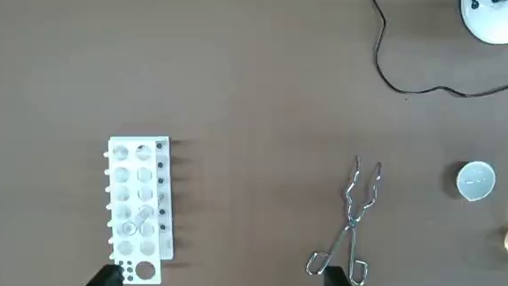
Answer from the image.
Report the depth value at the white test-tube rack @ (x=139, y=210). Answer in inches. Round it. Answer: The camera is 20 inches from the white test-tube rack @ (x=139, y=210).
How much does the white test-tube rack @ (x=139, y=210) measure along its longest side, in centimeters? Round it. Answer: That's around 22 centimeters.
